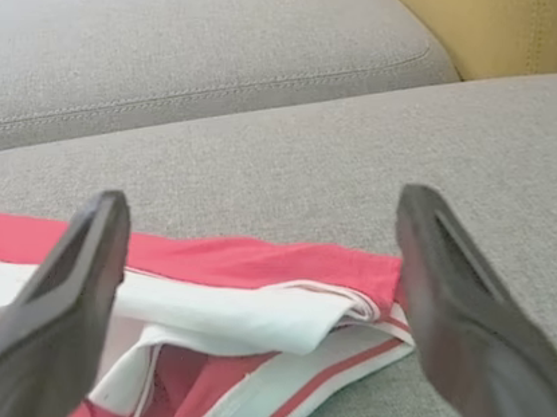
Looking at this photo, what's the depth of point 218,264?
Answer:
0.263 m.
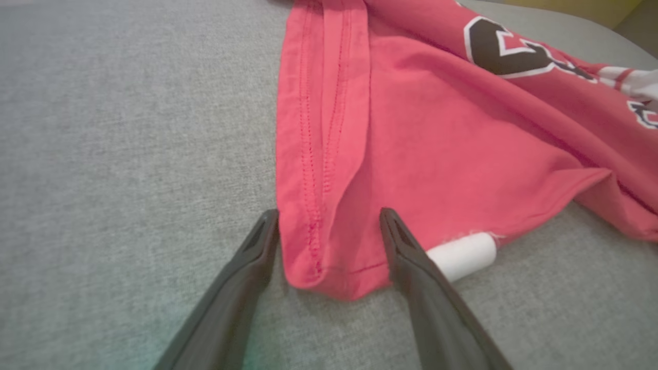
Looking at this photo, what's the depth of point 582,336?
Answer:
0.103 m.
